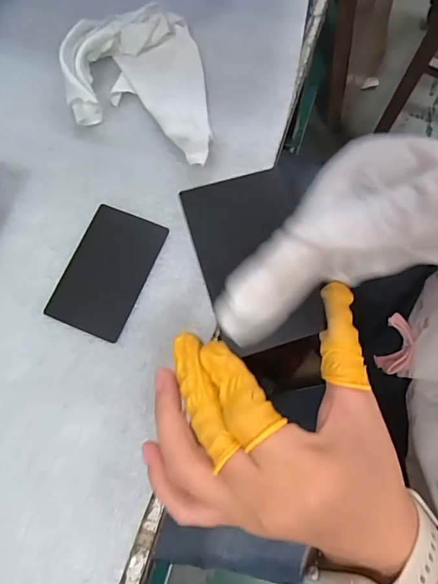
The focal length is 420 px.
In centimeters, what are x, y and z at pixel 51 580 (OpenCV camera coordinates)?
(-9.2, 15.8, 23.2)

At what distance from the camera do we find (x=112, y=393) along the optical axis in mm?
259

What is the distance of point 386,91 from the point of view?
4.041ft

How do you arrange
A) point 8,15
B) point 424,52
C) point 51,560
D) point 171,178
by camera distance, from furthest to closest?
point 424,52
point 8,15
point 171,178
point 51,560

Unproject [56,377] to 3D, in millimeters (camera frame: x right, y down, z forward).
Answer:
(-102, 53, 262)

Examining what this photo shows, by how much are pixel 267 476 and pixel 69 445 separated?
13.7cm

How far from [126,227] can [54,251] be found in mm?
51

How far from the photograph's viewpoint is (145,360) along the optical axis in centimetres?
26.5

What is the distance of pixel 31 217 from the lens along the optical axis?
0.290 meters

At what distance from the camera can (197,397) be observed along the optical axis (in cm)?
18.7

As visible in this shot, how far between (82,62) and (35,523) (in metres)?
0.304

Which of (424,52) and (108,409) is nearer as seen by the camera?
(108,409)

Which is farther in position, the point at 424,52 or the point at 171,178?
the point at 424,52

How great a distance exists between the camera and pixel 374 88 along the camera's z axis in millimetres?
1225

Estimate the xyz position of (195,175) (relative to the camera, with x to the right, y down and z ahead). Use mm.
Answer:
(-17, -85, 297)

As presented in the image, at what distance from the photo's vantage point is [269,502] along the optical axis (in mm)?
168

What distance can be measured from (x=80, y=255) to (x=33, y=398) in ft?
0.316

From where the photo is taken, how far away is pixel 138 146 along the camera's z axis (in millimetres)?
305

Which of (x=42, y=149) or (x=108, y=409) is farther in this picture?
(x=42, y=149)

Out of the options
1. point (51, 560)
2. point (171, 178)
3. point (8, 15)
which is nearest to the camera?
point (51, 560)

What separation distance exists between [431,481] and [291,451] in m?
0.118

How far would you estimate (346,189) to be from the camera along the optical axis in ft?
0.561

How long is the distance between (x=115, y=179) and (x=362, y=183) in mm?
187
